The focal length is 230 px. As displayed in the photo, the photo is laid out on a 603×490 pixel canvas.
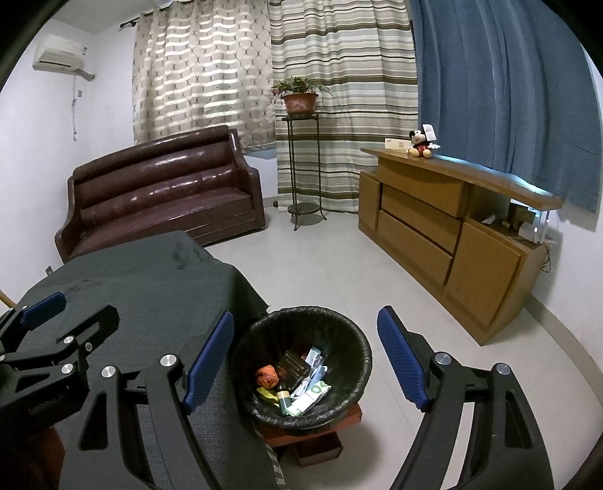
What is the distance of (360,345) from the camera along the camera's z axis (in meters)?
0.34

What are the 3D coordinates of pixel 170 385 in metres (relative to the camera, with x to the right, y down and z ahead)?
(-0.046, 0.045, 0.060)

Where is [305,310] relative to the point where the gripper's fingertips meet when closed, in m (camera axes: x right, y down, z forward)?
(0.000, 0.071, 0.301)

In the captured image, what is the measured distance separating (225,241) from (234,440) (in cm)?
176.7

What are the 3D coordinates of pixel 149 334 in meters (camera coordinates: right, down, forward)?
(-0.215, 0.111, 0.252)

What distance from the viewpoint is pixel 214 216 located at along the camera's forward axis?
1671 millimetres

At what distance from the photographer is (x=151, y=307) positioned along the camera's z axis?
0.989 feet

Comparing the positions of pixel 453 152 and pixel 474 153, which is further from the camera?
pixel 453 152

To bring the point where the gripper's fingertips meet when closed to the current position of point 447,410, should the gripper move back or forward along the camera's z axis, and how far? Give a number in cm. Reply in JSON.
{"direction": "back", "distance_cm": 7.9}

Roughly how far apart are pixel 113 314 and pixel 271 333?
0.35 meters

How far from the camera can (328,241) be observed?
67.41 inches

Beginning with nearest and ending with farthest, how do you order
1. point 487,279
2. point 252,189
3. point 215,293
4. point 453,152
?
1. point 215,293
2. point 487,279
3. point 453,152
4. point 252,189

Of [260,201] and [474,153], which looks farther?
[260,201]

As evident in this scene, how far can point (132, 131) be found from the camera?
167.4cm

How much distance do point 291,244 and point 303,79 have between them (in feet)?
4.10

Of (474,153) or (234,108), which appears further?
(234,108)

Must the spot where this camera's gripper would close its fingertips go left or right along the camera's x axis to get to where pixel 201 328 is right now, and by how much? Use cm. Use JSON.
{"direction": "left", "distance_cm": 13.4}

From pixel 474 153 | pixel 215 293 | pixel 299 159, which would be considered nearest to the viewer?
pixel 215 293

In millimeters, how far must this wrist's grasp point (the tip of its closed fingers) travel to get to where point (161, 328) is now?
251

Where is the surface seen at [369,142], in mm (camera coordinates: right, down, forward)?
(531, -932, 1719)

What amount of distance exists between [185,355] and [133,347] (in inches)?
9.92

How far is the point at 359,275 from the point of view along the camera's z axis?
52.23 inches

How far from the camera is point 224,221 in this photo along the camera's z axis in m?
1.73

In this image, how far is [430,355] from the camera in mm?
79

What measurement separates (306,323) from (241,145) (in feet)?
7.08

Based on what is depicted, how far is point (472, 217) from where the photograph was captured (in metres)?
0.78

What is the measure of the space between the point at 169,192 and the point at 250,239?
883 mm
